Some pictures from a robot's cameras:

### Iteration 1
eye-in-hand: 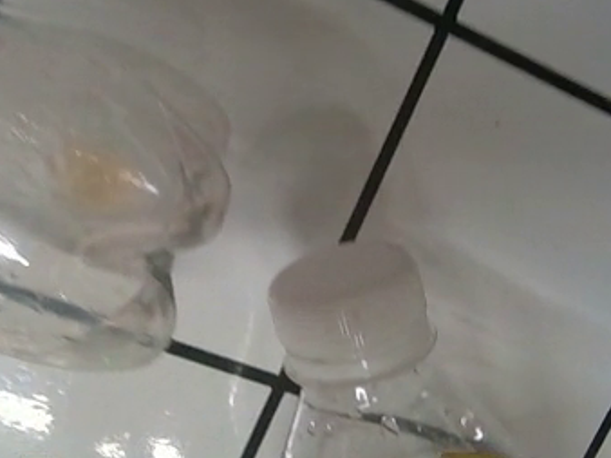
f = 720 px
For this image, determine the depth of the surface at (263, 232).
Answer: around 0.18 metres
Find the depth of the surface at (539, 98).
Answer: around 0.19 metres
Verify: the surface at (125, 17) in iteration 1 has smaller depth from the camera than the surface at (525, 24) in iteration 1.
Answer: yes
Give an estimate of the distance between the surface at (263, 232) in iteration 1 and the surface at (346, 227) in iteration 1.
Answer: around 0.02 metres

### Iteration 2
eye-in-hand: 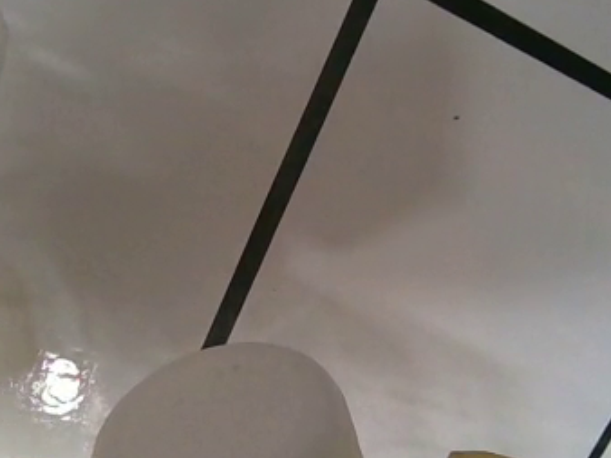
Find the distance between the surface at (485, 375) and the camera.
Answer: around 0.14 metres

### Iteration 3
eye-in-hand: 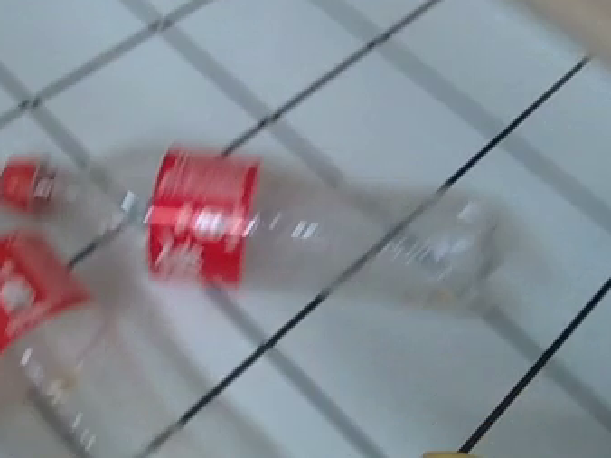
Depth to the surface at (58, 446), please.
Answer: around 0.31 metres

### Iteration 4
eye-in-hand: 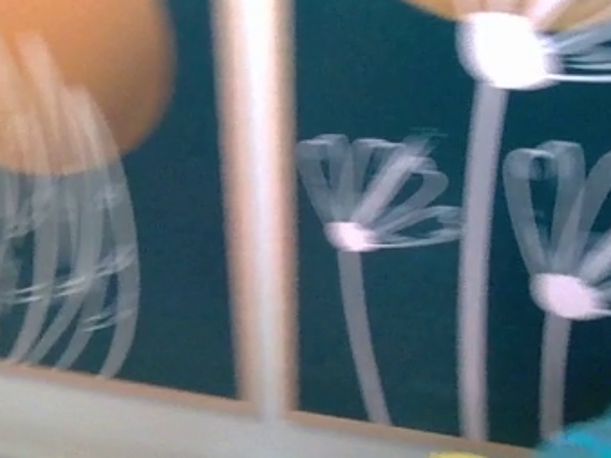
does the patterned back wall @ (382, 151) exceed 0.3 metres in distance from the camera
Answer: yes
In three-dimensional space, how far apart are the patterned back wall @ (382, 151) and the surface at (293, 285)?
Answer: around 0.13 metres

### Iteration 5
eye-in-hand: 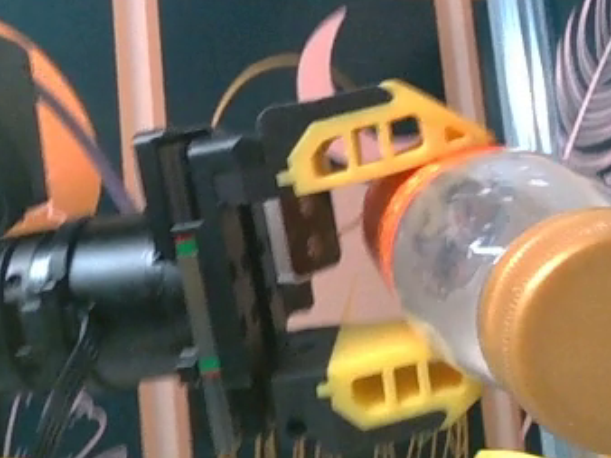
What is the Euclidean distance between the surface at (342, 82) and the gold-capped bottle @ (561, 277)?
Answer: around 0.63 metres
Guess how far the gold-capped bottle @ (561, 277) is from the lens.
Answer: around 0.12 metres
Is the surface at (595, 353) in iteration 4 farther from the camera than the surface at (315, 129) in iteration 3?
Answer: yes

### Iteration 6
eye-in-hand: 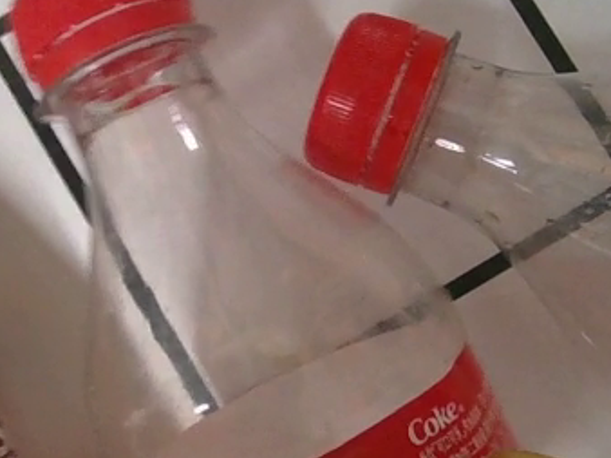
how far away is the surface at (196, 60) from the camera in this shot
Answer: around 0.12 metres
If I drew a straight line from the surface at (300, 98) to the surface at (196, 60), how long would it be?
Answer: around 0.04 metres
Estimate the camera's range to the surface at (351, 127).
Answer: around 0.12 metres
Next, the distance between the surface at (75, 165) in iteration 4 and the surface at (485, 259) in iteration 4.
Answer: around 0.31 metres
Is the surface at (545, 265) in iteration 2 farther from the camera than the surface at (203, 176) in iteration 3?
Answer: no
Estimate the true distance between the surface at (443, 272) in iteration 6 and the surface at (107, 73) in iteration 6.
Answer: around 0.08 metres
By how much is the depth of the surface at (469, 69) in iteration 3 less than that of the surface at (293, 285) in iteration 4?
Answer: 0.07 metres
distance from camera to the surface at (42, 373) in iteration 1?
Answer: around 0.17 metres
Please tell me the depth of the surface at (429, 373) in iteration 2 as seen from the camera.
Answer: around 0.14 metres
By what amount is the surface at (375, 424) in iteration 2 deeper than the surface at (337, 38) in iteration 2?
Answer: around 0.03 metres
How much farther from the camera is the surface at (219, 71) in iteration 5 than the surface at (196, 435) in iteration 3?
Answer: 0.36 metres
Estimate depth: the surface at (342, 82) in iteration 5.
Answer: around 0.74 metres
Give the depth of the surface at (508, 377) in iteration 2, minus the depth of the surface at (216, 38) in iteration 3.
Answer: -0.30 metres
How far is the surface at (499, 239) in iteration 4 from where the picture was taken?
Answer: around 0.49 metres
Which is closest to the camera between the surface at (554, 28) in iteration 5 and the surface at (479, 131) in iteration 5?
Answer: the surface at (479, 131) in iteration 5
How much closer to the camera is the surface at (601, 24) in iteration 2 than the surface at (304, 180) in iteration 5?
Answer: 0.07 metres
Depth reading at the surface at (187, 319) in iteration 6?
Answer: around 0.11 metres
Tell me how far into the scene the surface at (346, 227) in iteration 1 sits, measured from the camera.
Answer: around 0.18 metres
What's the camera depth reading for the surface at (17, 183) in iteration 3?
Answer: around 0.34 metres
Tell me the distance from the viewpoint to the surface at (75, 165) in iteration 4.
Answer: around 0.54 metres
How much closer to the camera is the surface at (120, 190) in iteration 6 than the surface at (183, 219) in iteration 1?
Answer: 0.06 metres
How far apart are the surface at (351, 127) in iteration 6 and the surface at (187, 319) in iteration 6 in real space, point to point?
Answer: around 0.04 metres
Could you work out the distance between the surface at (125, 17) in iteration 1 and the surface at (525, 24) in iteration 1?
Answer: around 0.10 metres
